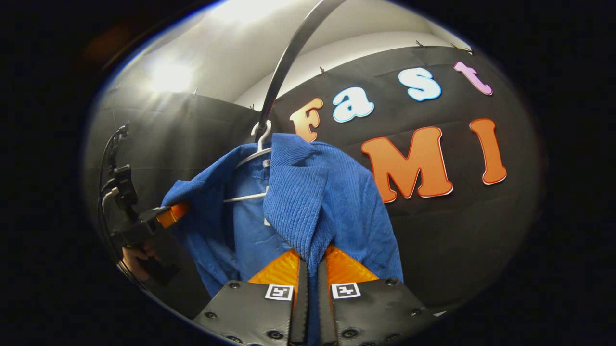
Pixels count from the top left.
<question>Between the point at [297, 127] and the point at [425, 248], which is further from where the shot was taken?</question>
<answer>point at [297, 127]</answer>
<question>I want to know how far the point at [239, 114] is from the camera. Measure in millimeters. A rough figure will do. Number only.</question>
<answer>1077</answer>
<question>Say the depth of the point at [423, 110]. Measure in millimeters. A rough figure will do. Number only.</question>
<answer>476</answer>
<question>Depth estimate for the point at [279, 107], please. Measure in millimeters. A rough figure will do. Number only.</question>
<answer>1128</answer>
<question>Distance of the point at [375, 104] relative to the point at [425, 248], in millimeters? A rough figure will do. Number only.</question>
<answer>789</answer>
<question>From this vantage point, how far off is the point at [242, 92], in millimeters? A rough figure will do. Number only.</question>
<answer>2285</answer>
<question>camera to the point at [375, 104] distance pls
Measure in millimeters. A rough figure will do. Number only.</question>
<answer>627</answer>
